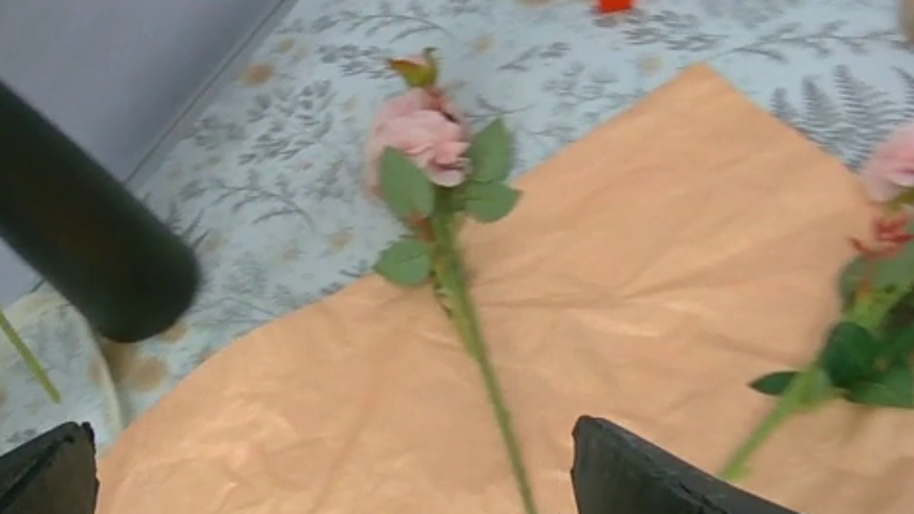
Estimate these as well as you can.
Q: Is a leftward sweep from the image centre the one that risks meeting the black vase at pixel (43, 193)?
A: yes
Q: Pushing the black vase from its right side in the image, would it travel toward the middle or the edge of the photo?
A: the edge
